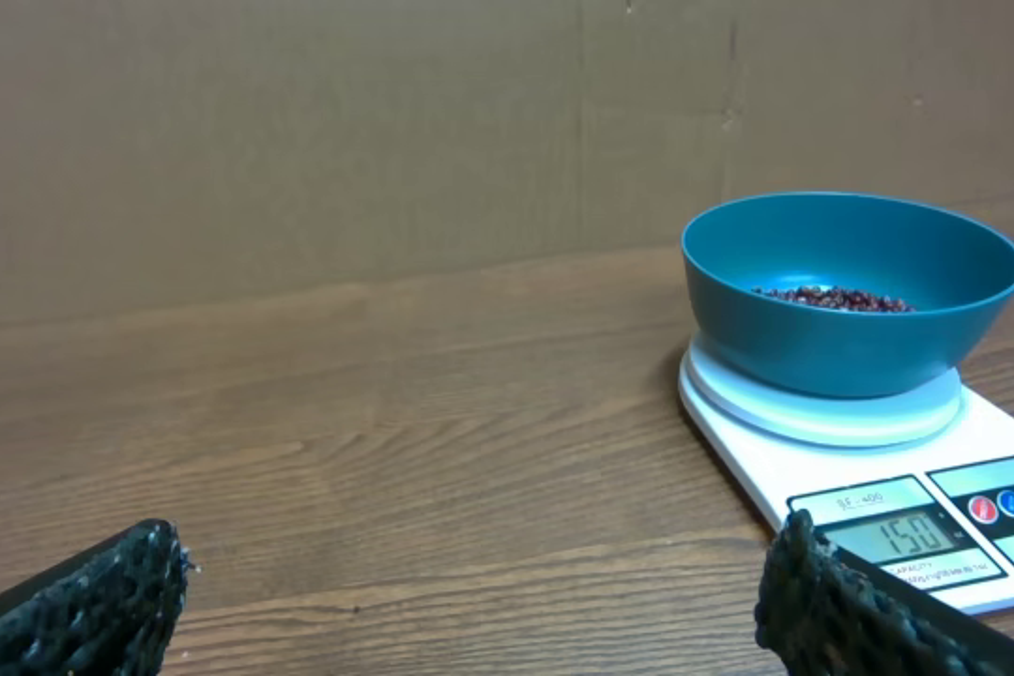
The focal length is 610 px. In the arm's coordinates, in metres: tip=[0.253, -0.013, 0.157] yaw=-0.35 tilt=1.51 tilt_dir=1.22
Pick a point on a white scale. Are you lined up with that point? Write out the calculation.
White scale: pixel (937, 489)
Going straight down, the gripper lands: below the image
Offset right in the image ~ 0.206 m
Offset up in the image ~ 0.149 m
Image right, in the arm's axes = (cos(yaw), sin(yaw)) = (cos(-0.35), sin(-0.35)) = (0.939, -0.343)
Image up, in the arm's axes = (-sin(yaw), cos(yaw)) = (0.343, 0.939)
Move = offset right * image right + offset up * image up = 0.206 * (0.939, -0.343) + 0.149 * (0.343, 0.939) = (0.245, 0.069) m
New position = tip + move = (0.253, -0.013) + (0.245, 0.069) = (0.498, 0.056) m
Length of the move = sqrt(0.245**2 + 0.069**2) = 0.255 m
Lined up (within 0.02 m)? 0.255 >= 0.02, so no
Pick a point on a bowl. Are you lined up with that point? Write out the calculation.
Bowl: pixel (904, 250)
Going straight down, the gripper lands: below the image
Offset right in the image ~ 0.261 m
Offset up in the image ~ 0.294 m
Image right, in the arm's axes = (cos(yaw), sin(yaw)) = (cos(-0.35), sin(-0.35)) = (0.939, -0.343)
Image up, in the arm's axes = (-sin(yaw), cos(yaw)) = (0.343, 0.939)
Move = offset right * image right + offset up * image up = 0.261 * (0.939, -0.343) + 0.294 * (0.343, 0.939) = (0.346, 0.187) m
New position = tip + move = (0.253, -0.013) + (0.346, 0.187) = (0.599, 0.174) m
Length of the move = sqrt(0.346**2 + 0.187**2) = 0.393 m
Lined up (within 0.02 m)? 0.393 >= 0.02, so no
